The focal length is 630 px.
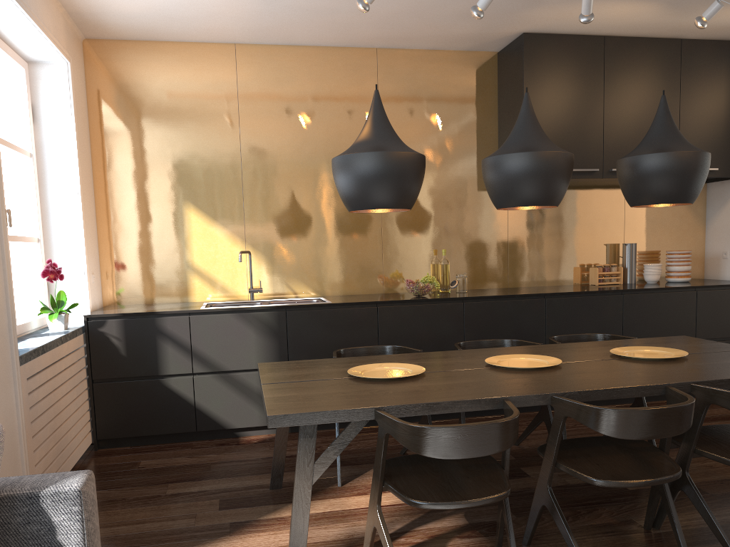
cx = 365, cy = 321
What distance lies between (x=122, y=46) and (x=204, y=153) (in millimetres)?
918

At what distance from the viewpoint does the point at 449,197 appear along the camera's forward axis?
510 cm

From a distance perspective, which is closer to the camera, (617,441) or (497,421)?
(497,421)

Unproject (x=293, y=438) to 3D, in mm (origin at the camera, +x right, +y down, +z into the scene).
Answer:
(-481, 789, 4228)

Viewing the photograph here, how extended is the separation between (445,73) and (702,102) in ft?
6.62

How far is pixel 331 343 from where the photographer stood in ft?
14.2

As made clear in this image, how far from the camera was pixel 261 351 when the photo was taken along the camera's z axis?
13.9 ft

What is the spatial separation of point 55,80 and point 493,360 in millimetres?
3266

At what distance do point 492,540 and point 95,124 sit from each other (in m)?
3.88

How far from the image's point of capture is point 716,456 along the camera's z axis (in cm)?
247

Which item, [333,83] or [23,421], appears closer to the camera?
[23,421]

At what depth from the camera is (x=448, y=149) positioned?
5.06 metres

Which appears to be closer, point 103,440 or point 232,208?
point 103,440

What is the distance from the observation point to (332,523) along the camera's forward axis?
2.89 m

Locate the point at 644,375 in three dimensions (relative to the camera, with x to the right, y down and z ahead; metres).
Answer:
(1.18, 0.23, 2.66)

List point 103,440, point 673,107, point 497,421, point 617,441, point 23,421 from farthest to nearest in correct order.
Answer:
point 673,107, point 103,440, point 23,421, point 617,441, point 497,421

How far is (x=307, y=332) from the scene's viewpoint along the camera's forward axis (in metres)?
4.28

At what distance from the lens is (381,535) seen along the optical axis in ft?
7.54

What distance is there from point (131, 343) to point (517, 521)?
8.60ft

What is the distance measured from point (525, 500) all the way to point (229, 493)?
1.50 meters

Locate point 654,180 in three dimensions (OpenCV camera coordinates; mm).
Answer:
(1326, -643, 2885)

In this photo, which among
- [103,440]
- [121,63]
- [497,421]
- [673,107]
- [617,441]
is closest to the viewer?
[497,421]

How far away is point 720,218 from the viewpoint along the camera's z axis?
213 inches
